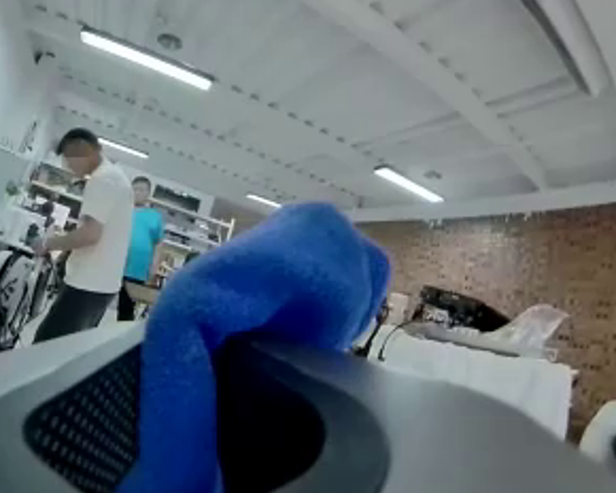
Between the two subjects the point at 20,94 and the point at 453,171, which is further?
the point at 453,171

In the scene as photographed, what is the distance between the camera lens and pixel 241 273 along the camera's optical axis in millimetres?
89

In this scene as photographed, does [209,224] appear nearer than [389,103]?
No

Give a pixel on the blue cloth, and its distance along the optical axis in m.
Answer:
(181,400), 0.082 m

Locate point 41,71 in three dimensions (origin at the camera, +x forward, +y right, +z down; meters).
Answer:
(2.551, -3.132, -2.071)

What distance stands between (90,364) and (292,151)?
4.692 m

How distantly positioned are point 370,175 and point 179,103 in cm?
296.7

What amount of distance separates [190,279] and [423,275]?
5.259 metres

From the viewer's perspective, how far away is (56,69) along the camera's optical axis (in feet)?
9.135

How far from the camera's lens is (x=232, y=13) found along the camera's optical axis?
79.51 inches

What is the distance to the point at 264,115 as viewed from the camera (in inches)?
142.40

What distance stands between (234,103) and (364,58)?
1618 mm

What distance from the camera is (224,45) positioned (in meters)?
2.411

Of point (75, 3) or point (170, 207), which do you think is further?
point (170, 207)

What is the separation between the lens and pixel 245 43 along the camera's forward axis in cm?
237.8

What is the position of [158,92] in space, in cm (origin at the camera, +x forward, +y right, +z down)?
(329.2, -174.9, -187.1)

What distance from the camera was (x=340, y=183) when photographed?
5.466 m

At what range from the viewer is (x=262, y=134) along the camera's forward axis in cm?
412.7
